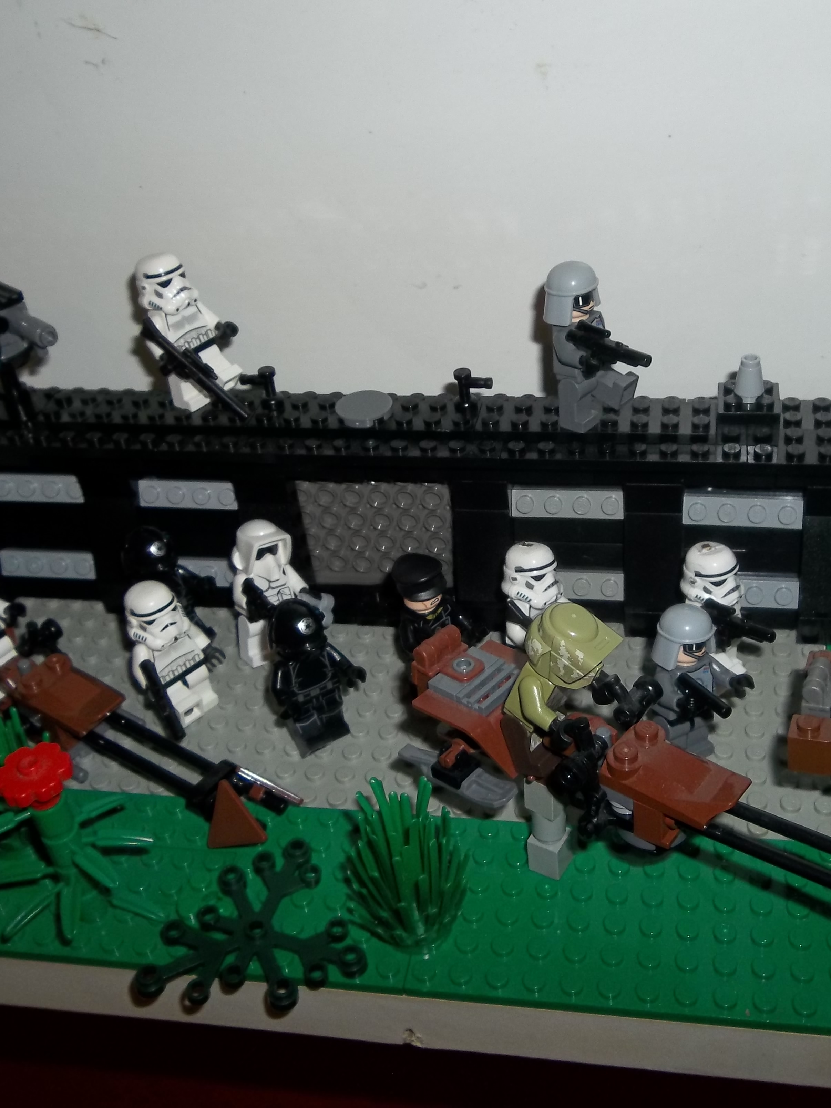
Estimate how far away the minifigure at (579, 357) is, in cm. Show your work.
Edge pixels: (568, 260), (593, 428)
True size ≈ 4.4 cm
Size in pixels = √((593 - 568)² + (428 - 260)²) = 170 px
Focal length ≈ 1150 px
Depth = focal length × true size / size in pixels = 1150 × 4.4 / 170 = 29.8 cm
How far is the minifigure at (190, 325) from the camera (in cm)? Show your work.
Edge pixels: (170, 253), (193, 411)
True size ≈ 4.5 cm
Size in pixels = √((193 - 170)² + (411 - 253)²) = 160 px
Depth = focal length × true size / size in pixels = 1150 × 4.5 / 160 = 32.3 cm
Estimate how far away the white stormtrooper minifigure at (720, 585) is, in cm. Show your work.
Edge pixels: (716, 541), (723, 666)
True size ≈ 3.3 cm
Size in pixels = √((723 - 716)² + (666 - 541)²) = 125 px
Depth = focal length × true size / size in pixels = 1150 × 3.3 / 125 = 30.4 cm
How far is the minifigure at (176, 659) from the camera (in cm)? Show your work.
Edge pixels: (127, 590), (212, 707)
True size ≈ 3.9 cm
Size in pixels = √((212 - 127)² + (707 - 590)²) = 145 px
Depth = focal length × true size / size in pixels = 1150 × 3.9 / 145 = 30.9 cm
